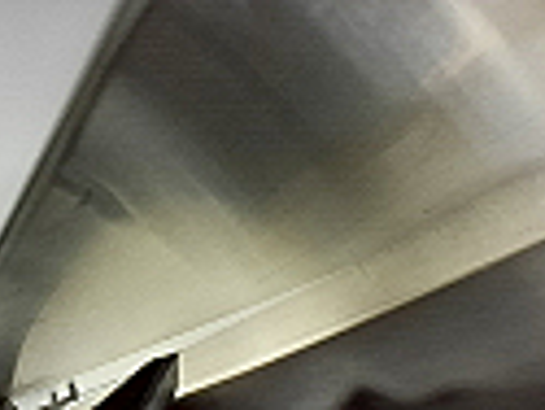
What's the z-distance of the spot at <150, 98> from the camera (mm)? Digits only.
162
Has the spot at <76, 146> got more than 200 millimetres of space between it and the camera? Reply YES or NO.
NO
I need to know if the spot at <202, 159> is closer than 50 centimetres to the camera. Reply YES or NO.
YES
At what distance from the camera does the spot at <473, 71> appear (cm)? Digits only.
22.2
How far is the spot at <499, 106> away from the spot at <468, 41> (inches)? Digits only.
3.9
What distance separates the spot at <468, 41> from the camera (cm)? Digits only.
19.6
